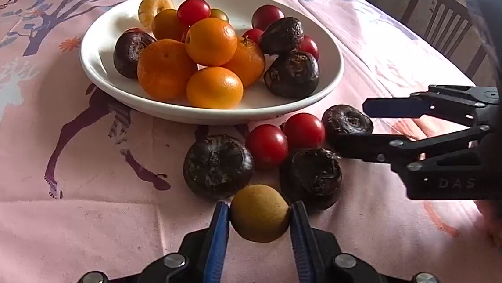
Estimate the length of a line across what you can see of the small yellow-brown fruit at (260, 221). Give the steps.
True size ≈ 2.7 cm
Edge pixels: (260, 184), (260, 242)
Apparent size = 242 − 184 = 58 px
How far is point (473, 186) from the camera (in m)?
0.106
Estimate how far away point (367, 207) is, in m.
0.173
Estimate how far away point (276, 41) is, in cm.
21.1
